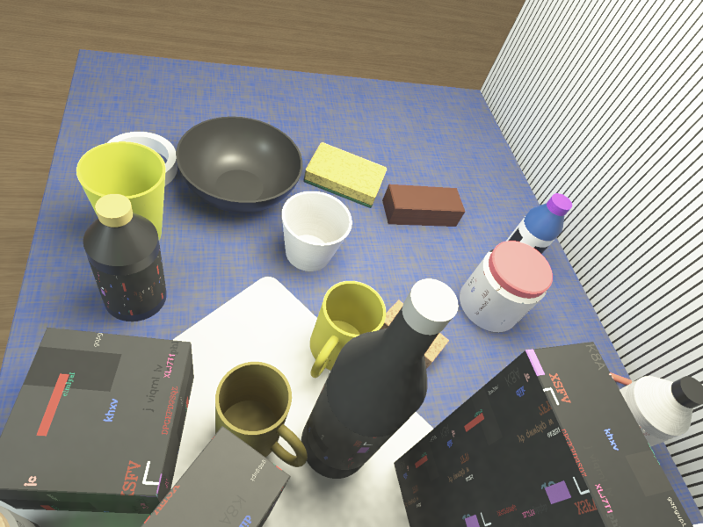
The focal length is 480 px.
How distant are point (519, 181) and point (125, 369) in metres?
0.72

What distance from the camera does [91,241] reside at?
460mm

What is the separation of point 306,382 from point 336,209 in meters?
0.23

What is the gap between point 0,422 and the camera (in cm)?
46.3

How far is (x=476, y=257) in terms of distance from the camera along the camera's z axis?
735 millimetres

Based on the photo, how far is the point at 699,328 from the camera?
0.58 meters

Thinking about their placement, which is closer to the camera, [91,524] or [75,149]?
[91,524]

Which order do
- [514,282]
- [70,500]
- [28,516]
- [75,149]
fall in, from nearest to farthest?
[70,500] → [28,516] → [514,282] → [75,149]

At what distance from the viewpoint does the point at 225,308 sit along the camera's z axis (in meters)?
0.59

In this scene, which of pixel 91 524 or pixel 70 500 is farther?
pixel 91 524

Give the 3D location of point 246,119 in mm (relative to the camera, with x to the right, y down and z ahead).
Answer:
(-155, -214, 707)

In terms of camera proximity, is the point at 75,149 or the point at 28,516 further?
the point at 75,149

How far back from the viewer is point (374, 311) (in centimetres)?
55.4

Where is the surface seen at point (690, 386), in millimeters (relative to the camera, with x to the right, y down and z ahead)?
(350, 127, 494)

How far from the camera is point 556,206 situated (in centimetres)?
64.1

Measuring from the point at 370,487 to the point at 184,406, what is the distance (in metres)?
0.21

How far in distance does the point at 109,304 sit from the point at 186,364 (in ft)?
0.48

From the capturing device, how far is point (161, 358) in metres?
0.44

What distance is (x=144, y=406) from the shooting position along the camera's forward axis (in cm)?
41.7

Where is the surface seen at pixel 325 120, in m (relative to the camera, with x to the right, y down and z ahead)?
(-0.046, -0.253, 0.847)

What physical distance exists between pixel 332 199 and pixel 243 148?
19.1 centimetres

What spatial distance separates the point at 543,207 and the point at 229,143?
0.47 metres

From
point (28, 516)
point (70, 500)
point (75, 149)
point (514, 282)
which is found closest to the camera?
point (70, 500)
